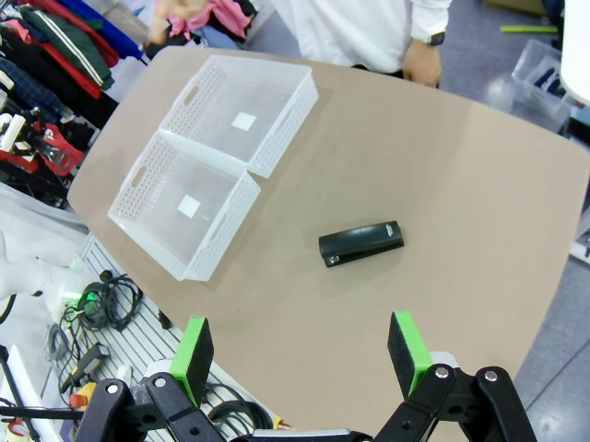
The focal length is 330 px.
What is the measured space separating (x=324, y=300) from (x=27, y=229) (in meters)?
1.951

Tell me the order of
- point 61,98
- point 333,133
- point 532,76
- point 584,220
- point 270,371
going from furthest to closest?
1. point 61,98
2. point 532,76
3. point 584,220
4. point 333,133
5. point 270,371

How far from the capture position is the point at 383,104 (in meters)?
0.551

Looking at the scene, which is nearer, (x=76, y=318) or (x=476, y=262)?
(x=476, y=262)

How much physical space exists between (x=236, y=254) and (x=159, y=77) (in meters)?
0.671

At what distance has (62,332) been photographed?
86.1 cm

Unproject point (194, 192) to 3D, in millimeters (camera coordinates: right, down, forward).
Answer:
(-205, -71, 657)

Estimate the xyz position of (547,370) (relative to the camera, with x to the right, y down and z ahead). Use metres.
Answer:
(0.989, 0.562, 0.962)

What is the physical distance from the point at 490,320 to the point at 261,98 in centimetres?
59.0

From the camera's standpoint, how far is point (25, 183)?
2.038m

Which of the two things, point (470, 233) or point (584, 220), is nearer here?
point (470, 233)

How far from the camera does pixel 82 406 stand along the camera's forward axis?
690 millimetres

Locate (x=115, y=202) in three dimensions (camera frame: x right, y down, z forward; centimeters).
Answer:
(-38.5, -5.5, 64.7)

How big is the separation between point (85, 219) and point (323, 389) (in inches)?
30.32

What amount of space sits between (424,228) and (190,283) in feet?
1.355

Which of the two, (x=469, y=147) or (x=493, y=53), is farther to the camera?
(x=493, y=53)

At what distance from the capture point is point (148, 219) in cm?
68.7

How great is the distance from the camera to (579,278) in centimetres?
101.0

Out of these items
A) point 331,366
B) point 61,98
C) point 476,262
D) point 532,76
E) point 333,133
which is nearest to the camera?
point 476,262

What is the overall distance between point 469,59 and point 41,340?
3233 millimetres

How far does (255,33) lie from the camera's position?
7.523 feet

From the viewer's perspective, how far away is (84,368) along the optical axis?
76.9 centimetres

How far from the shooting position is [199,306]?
56.8cm
